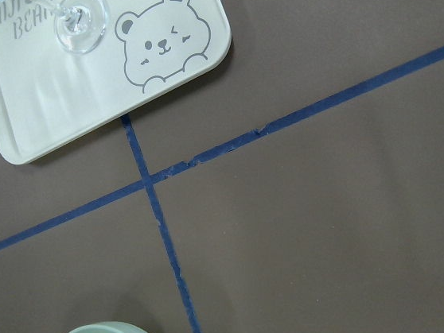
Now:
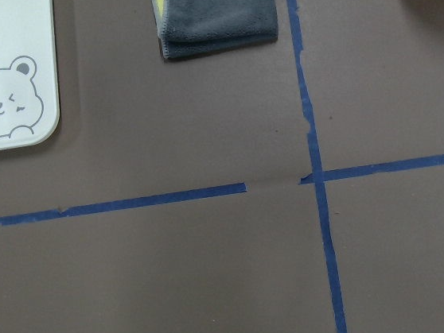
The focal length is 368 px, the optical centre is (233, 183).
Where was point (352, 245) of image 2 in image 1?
out of view
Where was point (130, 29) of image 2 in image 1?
out of view
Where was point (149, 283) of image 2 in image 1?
[383, 181]
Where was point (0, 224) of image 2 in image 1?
[199, 162]
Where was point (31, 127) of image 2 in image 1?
[203, 53]
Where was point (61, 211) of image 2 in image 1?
[259, 130]
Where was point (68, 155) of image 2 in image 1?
[249, 70]
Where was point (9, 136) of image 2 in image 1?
[182, 70]
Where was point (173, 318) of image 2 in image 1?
[423, 213]
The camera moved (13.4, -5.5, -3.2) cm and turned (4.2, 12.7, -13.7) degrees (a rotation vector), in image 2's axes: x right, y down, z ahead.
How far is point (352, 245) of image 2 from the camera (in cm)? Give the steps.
Match in image 1: out of view, so can't triangulate
Estimated depth ≈ 35.3 cm
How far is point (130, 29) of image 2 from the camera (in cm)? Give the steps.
Match in image 1: out of view, so can't triangulate
Estimated depth ≈ 39.9 cm
